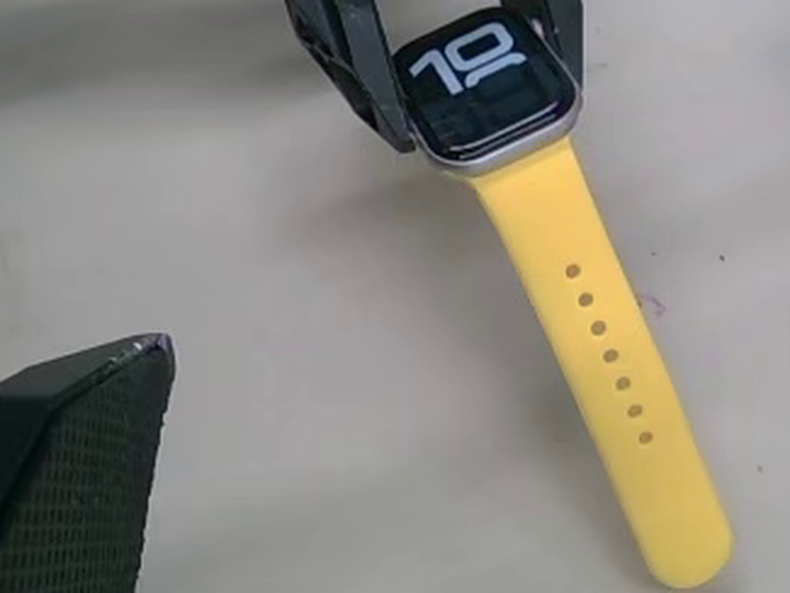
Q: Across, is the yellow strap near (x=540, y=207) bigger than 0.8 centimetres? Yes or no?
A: Yes
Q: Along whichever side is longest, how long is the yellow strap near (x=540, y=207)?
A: 10.0 centimetres
